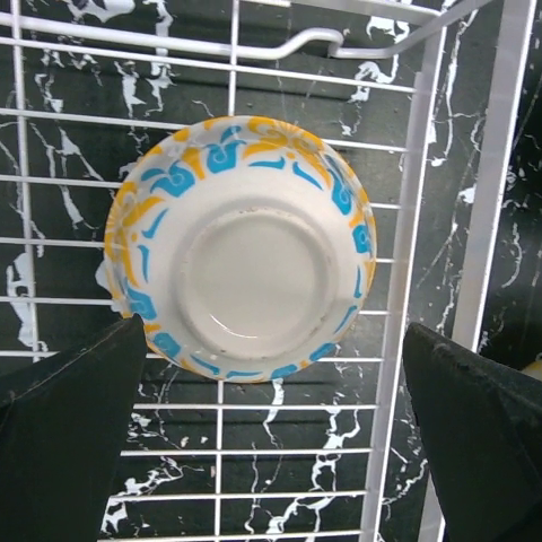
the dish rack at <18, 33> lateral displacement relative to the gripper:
left by 12.0 cm
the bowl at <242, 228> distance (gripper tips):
3.5 cm
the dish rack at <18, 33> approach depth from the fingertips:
13.5 cm
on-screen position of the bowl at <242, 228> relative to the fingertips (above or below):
above
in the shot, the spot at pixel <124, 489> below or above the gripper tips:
below
